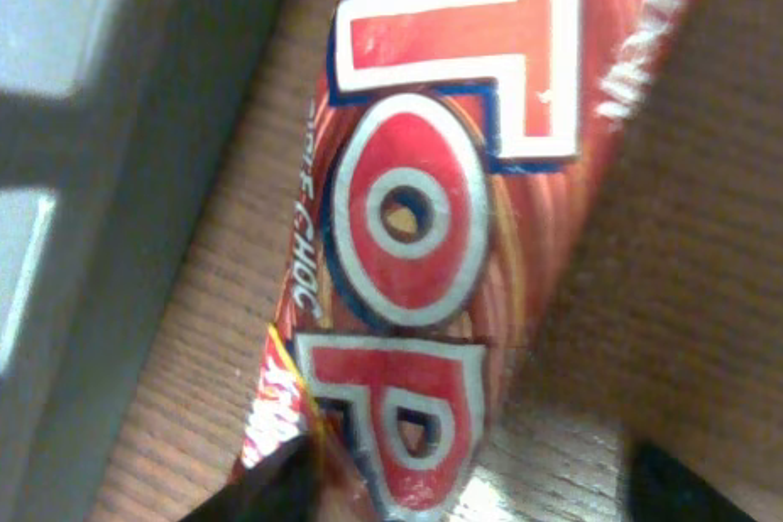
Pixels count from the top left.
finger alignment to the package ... 0.3 cm to the right and 6.4 cm up
